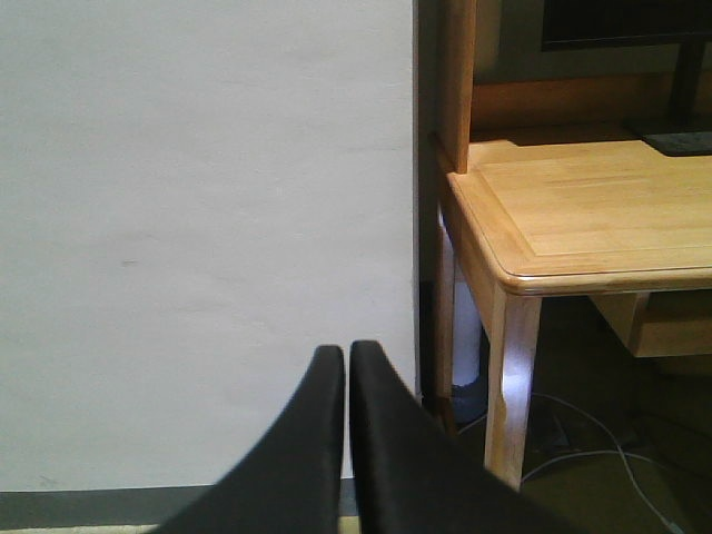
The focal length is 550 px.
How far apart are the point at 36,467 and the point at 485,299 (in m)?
0.946

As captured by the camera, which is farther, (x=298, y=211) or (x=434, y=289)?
(x=434, y=289)

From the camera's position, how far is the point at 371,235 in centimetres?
84.2

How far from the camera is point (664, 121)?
2.997ft

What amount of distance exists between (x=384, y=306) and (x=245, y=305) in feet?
0.745

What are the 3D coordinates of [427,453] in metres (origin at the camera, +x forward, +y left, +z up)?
(0.076, -0.012, -0.029)

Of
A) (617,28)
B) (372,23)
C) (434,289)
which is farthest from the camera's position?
(434,289)

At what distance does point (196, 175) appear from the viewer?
79.8 centimetres

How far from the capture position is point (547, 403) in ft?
4.500

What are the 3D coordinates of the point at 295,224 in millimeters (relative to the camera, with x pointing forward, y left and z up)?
(834, 74, 29)

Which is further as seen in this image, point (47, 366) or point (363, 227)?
point (47, 366)

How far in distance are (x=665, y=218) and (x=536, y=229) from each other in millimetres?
145

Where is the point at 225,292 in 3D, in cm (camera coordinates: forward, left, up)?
(88.7, 19.1, -7.8)

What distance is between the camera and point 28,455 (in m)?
1.060

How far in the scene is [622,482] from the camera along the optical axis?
1.179 metres

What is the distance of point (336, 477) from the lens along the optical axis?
71mm

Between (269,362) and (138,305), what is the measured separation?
23.6 centimetres

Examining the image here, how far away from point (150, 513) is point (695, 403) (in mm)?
1269

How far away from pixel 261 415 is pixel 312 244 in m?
0.365

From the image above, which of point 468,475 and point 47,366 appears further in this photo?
point 47,366

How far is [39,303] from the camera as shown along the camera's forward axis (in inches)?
35.26

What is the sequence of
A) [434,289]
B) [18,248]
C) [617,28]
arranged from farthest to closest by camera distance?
1. [434,289]
2. [18,248]
3. [617,28]

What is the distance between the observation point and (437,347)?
118.7 cm
